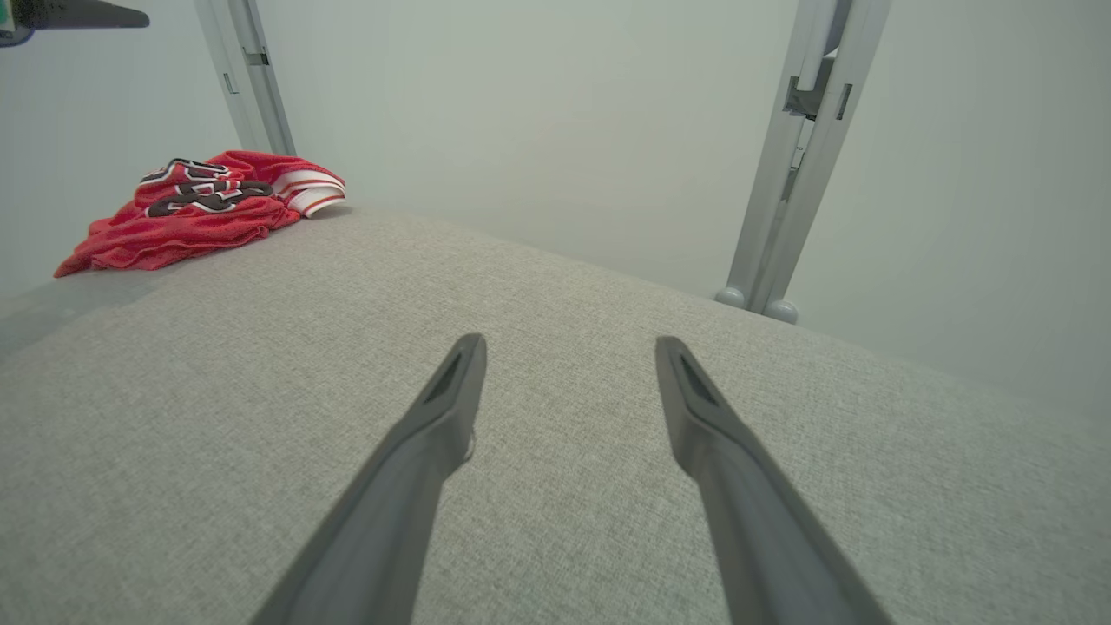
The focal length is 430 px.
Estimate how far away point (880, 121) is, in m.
0.428
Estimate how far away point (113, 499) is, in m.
0.170
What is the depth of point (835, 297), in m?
0.531
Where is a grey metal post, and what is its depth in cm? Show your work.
Pixel: (250, 79)
Endpoints: (219, 84), (272, 69)
Size in pixels = sqrt((272 - 219)^2 + (84 - 69)^2) = 55 px
Actual size ≈ 11.0 cm
Distance = focal length * actual size / size in pixels = 430 * 11.0 / 55 = 86.0 cm
